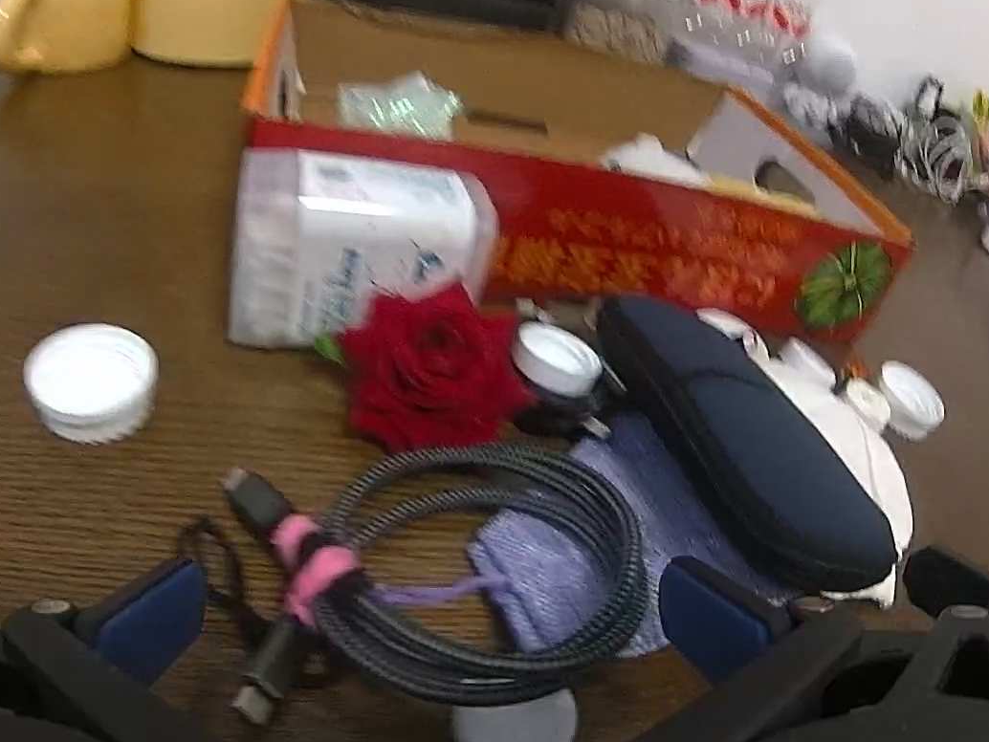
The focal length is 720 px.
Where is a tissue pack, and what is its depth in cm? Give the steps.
Position in the image: (352, 245)
Edge pixels: (233, 246), (487, 264)
Span in the image = √((487 - 233)² + (264 - 246)²) = 255 px
Physical span ≈ 8.2 cm
Distance = focal length · physical span / span in the image = 720 · 8.2 / 255 = 23.2 cm
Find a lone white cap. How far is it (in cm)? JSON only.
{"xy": [89, 379], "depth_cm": 20.1}
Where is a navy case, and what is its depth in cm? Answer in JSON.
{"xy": [744, 436], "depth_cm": 18.8}
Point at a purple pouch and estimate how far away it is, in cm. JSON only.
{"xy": [564, 551], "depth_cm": 19.3}
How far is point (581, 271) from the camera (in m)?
0.29
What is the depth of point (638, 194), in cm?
26.6
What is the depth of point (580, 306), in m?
0.30
